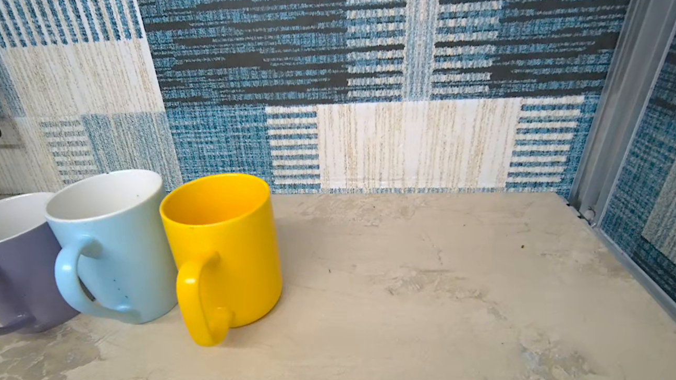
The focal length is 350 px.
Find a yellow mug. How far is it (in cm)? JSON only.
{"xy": [231, 288], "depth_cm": 25.9}
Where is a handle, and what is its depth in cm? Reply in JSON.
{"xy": [207, 327], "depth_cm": 23.1}
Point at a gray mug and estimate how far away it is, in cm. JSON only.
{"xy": [9, 245], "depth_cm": 25.8}
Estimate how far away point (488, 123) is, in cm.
44.8
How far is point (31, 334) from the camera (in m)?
0.300
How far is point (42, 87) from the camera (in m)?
0.487
